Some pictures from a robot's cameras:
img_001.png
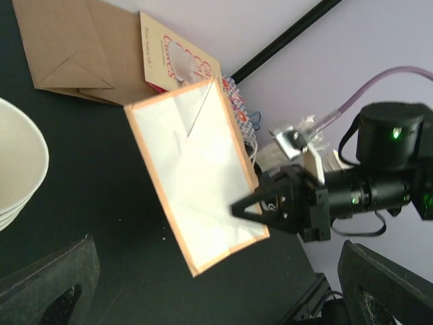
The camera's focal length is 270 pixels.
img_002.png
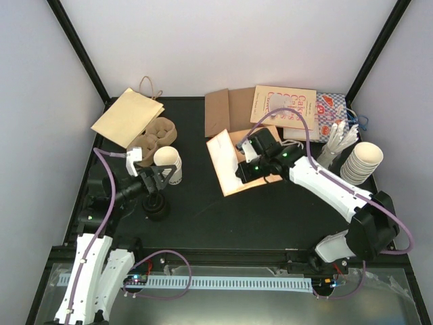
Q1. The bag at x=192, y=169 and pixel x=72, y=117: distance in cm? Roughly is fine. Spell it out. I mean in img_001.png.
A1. twenty-three centimetres

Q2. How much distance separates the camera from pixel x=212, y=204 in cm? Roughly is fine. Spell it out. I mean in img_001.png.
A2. thirty-two centimetres

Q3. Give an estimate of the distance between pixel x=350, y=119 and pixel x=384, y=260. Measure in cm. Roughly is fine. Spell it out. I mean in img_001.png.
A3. eighty-one centimetres

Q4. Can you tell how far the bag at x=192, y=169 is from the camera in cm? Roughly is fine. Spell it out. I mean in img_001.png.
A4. thirty-one centimetres

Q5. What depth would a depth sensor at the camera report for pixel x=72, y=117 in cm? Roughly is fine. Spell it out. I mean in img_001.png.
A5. forty-one centimetres

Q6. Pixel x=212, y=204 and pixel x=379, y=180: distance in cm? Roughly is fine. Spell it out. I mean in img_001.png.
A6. nineteen centimetres

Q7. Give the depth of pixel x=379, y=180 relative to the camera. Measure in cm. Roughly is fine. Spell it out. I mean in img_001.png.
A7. thirty centimetres

